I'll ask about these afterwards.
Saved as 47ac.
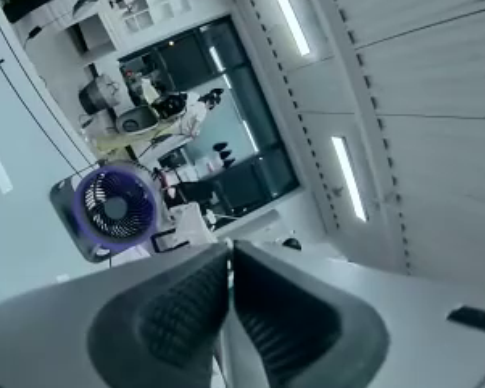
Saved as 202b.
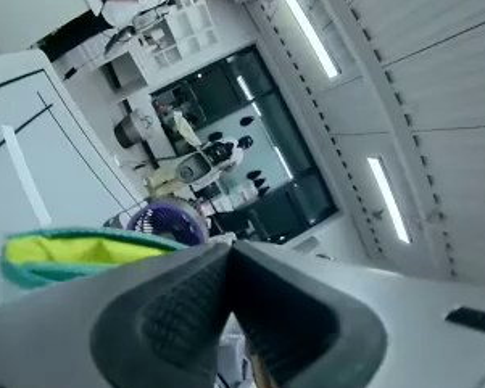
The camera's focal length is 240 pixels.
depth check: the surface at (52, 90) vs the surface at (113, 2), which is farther The surface at (113, 2)
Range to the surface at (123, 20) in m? Approximately 1.50 meters
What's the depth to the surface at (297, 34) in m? Approximately 2.91 meters
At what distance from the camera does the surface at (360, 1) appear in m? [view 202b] Approximately 1.65 meters
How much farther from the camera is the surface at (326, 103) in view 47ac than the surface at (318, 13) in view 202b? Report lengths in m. 0.73 meters
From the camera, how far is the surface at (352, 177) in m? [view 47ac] Approximately 2.70 meters
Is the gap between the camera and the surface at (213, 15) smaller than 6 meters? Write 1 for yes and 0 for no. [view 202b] 1
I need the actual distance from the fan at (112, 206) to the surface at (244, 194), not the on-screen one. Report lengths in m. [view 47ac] Approximately 3.95 meters
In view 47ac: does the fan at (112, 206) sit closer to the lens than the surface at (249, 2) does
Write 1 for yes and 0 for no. 1
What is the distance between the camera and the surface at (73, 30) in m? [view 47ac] Approximately 2.43 meters
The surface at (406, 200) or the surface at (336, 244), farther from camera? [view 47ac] The surface at (336, 244)
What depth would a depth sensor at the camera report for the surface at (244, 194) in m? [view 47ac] Approximately 4.34 meters
